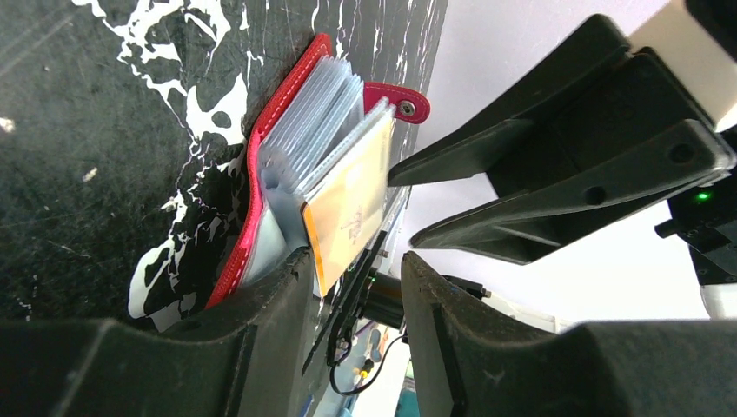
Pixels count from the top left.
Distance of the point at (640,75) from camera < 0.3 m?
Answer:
yep
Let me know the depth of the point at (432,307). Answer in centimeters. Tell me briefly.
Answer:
The distance from the camera to the point at (432,307) is 9 cm.
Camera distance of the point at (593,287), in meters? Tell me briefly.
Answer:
Looking through the camera, the point at (593,287) is about 0.69 m away.
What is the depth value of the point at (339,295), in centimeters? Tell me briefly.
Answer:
In camera coordinates, the point at (339,295) has a depth of 38 cm.
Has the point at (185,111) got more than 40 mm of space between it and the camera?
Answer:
yep
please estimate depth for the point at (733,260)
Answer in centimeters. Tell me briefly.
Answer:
From the viewpoint of this photo, the point at (733,260) is 22 cm away.
